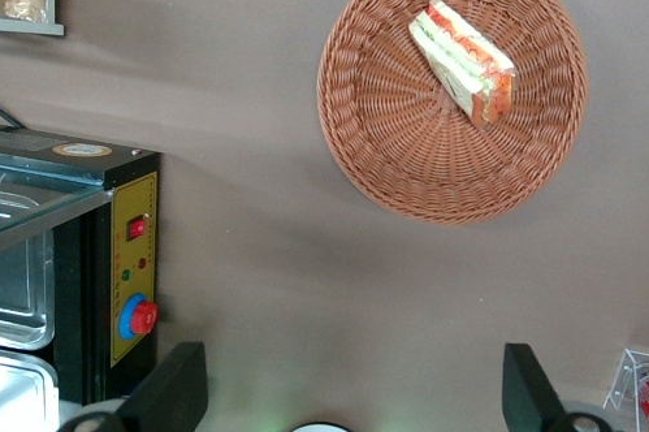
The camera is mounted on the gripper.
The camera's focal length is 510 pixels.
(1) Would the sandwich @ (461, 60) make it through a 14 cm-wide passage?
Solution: Yes.
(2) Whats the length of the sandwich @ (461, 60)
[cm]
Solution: 14.6
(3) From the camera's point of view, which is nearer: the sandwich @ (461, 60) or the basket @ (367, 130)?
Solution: sandwich
